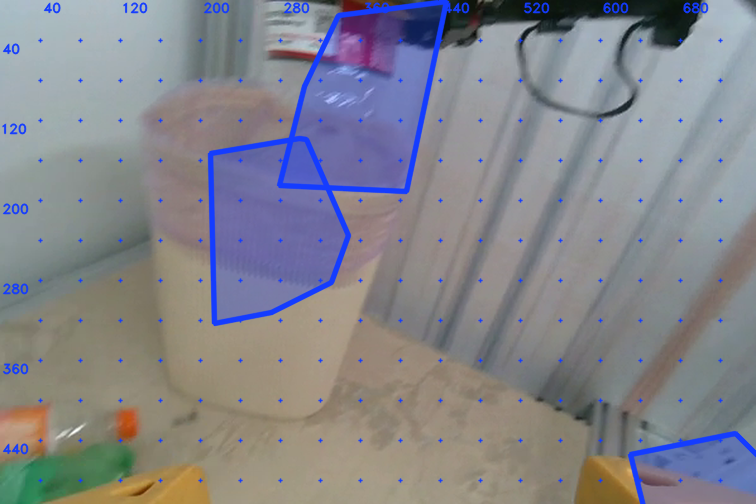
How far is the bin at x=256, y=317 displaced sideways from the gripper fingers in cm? left: 12.5
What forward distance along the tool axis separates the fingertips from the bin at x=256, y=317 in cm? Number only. 34.9
